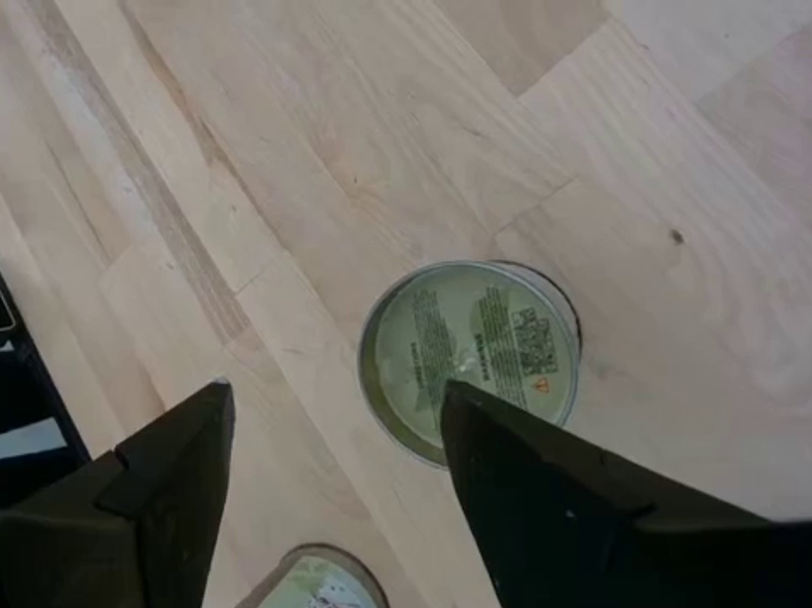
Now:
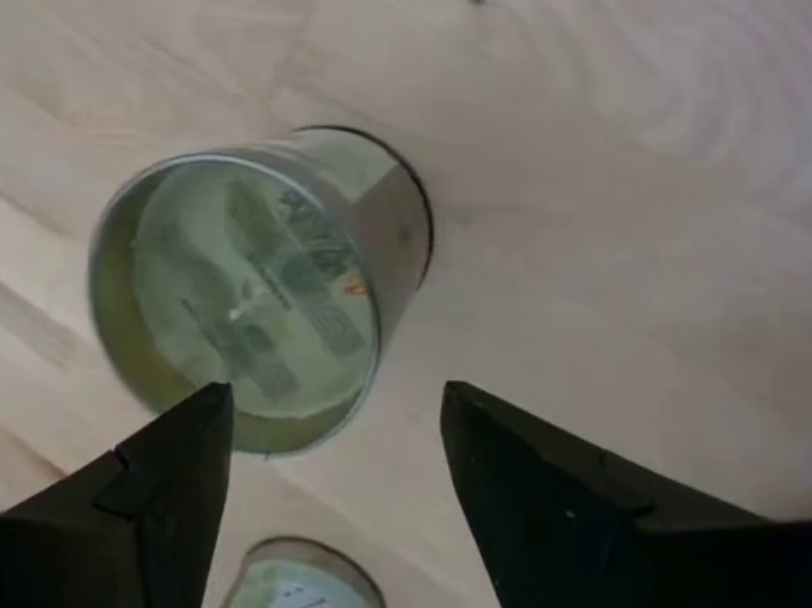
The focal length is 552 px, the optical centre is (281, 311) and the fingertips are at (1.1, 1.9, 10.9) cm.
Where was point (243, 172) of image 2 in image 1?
[507, 285]
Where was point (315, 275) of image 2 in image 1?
[516, 367]
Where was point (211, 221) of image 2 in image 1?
[460, 303]
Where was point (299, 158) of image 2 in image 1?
[547, 294]
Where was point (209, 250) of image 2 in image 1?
[448, 319]
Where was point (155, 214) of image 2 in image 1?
[423, 281]
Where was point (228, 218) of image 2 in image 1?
[476, 306]
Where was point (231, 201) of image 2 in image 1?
[484, 297]
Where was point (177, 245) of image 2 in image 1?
[427, 306]
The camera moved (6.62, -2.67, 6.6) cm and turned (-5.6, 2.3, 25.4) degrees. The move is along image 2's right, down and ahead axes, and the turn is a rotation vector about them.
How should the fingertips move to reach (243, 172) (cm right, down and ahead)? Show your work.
Match in image 1: (507, 285)
Lens distortion: small
Corrected for the turn = (507, 285) rotated by (5.6, -2.3, -25.4) degrees = (441, 143)
Shift in x = 441 − 243 = 198 px
Pixels from centre = 441 − 281 = 160 px
Depth = (focal length × move right − pixels from centre × move ahead) ÷ shift = (552 × 6.62 − 160 × 6.6) ÷ 198 = (3654.24 − 1056) ÷ 198 = 2598.24 ÷ 198 = 13.1 cm
Right of the camera = (x − centre x) × depth ÷ focal length = (243 − 281) × 13.1 ÷ 552 = -0.9 cm
Down from the camera = (y − centre y) × depth ÷ focal length = (172 − 311) × 13.1 ÷ 552 = -3.3 cm
From the fingertips = (right, down, depth) − fingertips = (-0.9, -3.3, 13.1) − (1.1, 1.9, 10.9) = (-2.0, -5.2, 2.2) cm
Between the fingers? no
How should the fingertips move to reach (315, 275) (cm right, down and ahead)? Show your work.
Match in image 1: (516, 367)
Lens distortion: small
Corrected for the turn = (516, 367) rotated by (5.6, -2.3, -25.4) degrees = (481, 214)
Shift in x = 481 − 315 = 166 px
Pixels from centre = 481 − 281 = 200 px
Depth = (focal length × move right − pixels from centre × move ahead) ÷ shift = (552 × 6.62 − 200 × 6.6) ÷ 166 = (3654.24 − 1320) ÷ 166 = 2334.24 ÷ 166 = 14.1 cm
Right of the camera = (x − centre x) × depth ÷ focal length = (315 − 281) × 14.1 ÷ 552 = 0.9 cm
Down from the camera = (y − centre y) × depth ÷ focal length = (275 − 311) × 14.1 ÷ 552 = -0.9 cm
From the fingertips = (right, down, depth) − fingertips = (0.9, -0.9, 14.1) − (1.1, 1.9, 10.9) = (-0.2, -2.8, 3.2) cm
Between the fingers? no
